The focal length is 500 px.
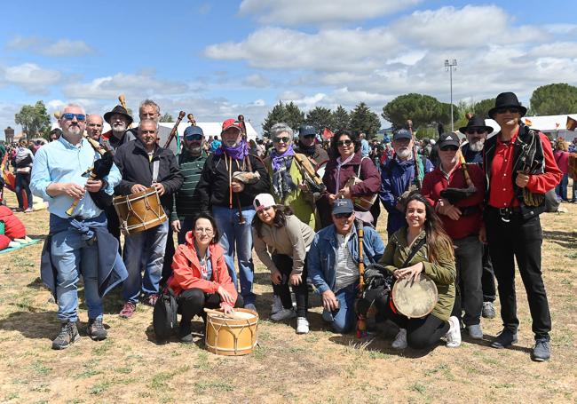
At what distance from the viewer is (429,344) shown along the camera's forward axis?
14.4 ft

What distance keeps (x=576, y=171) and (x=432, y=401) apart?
775 cm

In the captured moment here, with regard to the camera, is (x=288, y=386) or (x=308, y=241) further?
(x=308, y=241)

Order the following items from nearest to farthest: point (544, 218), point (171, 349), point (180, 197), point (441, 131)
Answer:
point (171, 349) → point (180, 197) → point (441, 131) → point (544, 218)

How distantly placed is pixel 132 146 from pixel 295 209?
193cm

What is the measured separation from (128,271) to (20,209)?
10849 millimetres

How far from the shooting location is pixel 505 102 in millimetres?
4137

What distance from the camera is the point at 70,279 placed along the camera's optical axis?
15.0 ft

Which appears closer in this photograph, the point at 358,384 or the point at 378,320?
the point at 358,384

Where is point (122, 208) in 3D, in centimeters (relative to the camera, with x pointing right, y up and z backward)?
(-166, -6, -500)

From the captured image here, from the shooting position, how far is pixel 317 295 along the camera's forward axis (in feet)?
20.7

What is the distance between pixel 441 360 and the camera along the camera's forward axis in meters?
4.29

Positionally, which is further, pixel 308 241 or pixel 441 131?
pixel 441 131

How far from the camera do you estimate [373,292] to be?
15.5ft

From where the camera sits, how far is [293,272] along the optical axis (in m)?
5.21

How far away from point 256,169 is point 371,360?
2.46 meters

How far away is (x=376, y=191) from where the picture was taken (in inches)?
221

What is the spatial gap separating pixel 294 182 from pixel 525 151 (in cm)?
247

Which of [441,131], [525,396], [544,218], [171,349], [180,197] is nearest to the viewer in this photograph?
[525,396]

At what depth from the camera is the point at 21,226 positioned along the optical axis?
9656 millimetres

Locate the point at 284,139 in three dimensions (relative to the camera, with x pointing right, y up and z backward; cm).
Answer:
(-5, 71, -567)

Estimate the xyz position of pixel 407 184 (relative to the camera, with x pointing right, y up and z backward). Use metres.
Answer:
(1.36, 0.20, -5.72)

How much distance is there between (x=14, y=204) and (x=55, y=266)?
13793mm
